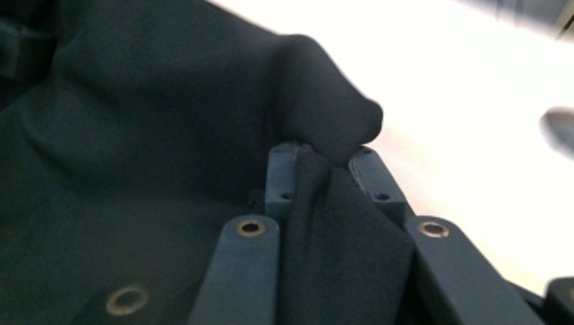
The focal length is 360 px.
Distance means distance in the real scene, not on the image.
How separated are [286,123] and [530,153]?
167 mm

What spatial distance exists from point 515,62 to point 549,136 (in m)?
0.067

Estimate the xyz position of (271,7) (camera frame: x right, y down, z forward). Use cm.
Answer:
(-1.3, -12.9, 29.4)

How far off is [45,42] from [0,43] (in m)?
0.018

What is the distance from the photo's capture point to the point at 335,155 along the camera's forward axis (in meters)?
0.110

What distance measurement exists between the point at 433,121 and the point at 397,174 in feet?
0.159

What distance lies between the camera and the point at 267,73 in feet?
0.432

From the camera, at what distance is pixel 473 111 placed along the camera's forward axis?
229 mm

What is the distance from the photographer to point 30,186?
0.514ft

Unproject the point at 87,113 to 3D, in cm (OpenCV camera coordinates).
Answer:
(-8.4, -2.1, 15.0)

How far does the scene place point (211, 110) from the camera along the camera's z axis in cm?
14.1

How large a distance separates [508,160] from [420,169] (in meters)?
0.053

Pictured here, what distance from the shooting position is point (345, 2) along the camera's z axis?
0.296 meters

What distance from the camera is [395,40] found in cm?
26.9

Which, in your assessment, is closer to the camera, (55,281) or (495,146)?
(55,281)

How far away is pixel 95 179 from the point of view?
149 mm

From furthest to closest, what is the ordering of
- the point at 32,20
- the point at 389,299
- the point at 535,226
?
the point at 535,226, the point at 32,20, the point at 389,299

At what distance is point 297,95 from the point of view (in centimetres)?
12.5

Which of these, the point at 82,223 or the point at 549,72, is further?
the point at 549,72

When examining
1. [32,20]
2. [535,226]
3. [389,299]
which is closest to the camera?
[389,299]

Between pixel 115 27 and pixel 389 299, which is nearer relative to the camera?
pixel 389 299

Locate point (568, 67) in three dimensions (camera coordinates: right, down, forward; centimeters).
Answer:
(19.9, -6.7, 25.0)
